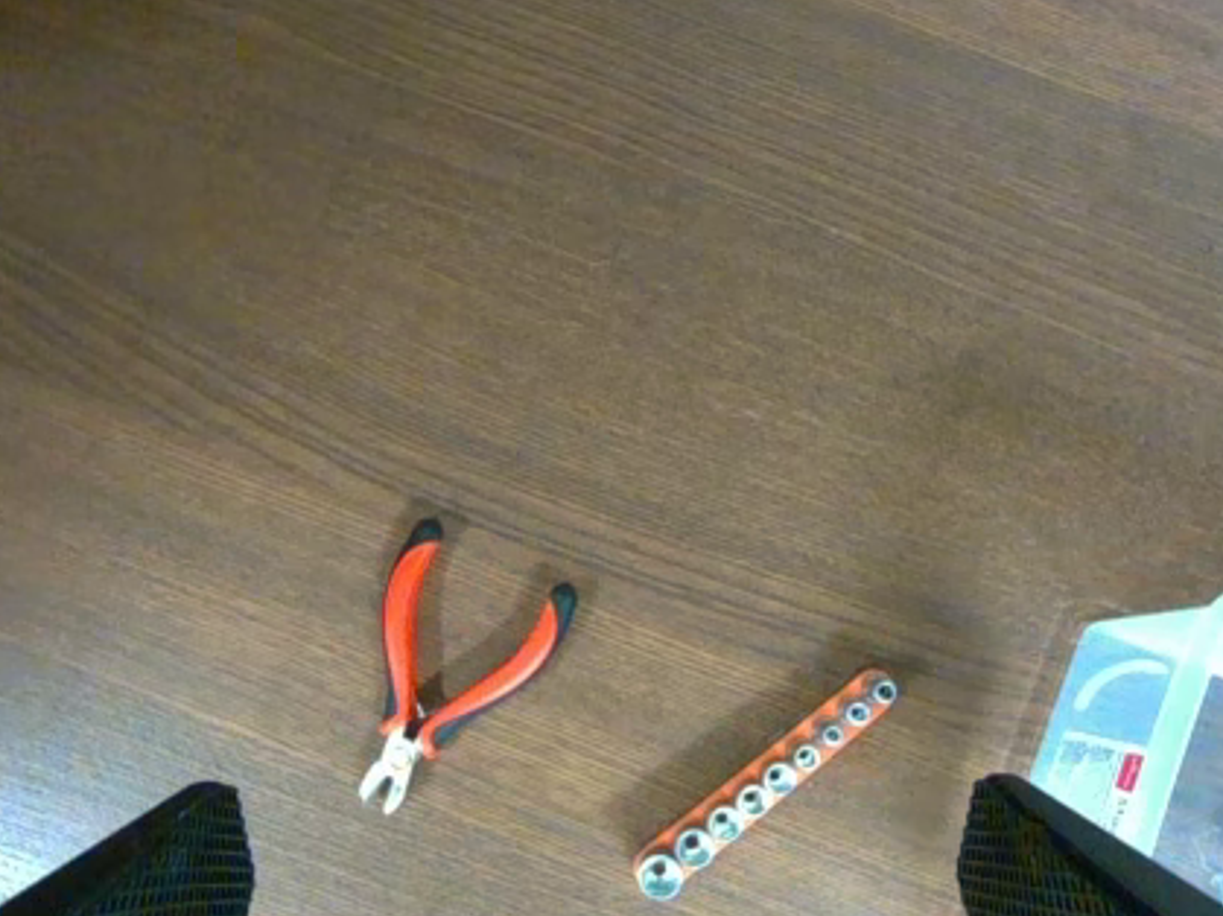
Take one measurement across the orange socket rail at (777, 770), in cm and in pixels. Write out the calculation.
Real span ≈ 12.3 cm
Endpoints: (640, 887), (887, 678)
Span in pixels = sqrt((887 - 640)^2 + (887 - 678)^2) = 324 px
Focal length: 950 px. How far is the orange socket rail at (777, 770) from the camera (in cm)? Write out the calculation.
Distance = focal length * real span / span in pixels = 950 * 12.3 / 324 = 36.1 cm
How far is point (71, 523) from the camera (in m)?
0.376
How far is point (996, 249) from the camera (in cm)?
39.7
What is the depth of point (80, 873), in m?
0.072
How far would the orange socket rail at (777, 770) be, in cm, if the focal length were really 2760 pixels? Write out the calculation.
Distance = focal length * real span / span in pixels = 2760 * 12.3 / 324 = 104.8 cm
